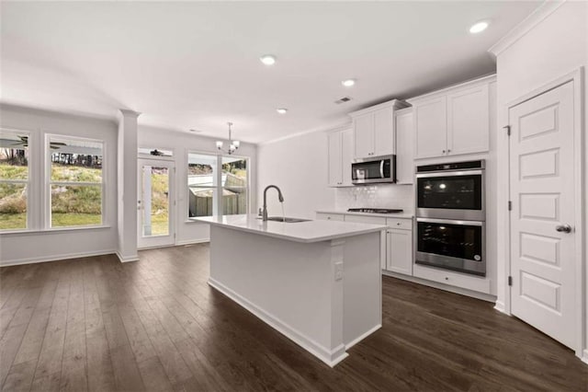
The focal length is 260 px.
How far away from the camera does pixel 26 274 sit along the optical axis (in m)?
3.86

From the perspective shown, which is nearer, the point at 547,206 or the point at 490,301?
the point at 547,206

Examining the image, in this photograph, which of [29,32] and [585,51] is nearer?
[585,51]

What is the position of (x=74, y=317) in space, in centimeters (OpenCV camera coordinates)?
(-213, 119, 252)

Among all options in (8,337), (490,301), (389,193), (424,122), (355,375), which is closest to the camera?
(355,375)

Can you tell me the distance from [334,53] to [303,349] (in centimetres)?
278

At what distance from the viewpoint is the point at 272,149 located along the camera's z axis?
7.10 metres

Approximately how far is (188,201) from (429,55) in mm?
5608

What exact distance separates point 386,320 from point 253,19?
2.94m

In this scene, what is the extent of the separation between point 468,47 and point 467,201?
1638 millimetres

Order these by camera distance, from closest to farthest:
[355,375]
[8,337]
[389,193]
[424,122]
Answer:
[355,375] < [8,337] < [424,122] < [389,193]

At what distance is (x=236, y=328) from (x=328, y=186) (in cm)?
334

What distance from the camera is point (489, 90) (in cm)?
287

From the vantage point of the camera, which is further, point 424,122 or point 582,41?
point 424,122

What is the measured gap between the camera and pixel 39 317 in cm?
251

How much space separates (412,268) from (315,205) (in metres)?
2.81

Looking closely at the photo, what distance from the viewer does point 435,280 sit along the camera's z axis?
328 centimetres

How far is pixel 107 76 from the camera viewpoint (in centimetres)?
319

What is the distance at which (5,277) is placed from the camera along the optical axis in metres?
3.71

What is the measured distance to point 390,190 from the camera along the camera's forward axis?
4.34 m

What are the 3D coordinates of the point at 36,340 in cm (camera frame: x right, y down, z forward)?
(-213, 119, 213)

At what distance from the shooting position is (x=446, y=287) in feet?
10.6

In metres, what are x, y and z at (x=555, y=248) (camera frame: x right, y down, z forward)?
(2.13, 0.43, 2.11)
